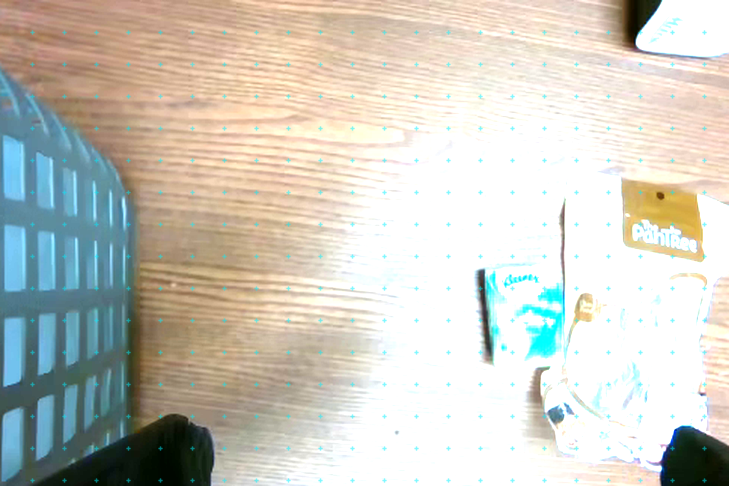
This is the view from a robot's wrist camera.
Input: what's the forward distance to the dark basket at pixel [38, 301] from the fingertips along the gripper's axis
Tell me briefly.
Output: 11.5 cm or so.
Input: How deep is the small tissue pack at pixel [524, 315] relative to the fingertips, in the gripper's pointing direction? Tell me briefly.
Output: Approximately 23.9 cm.
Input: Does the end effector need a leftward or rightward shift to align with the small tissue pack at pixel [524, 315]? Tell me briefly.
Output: Right.
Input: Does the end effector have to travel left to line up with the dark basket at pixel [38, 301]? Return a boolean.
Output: true
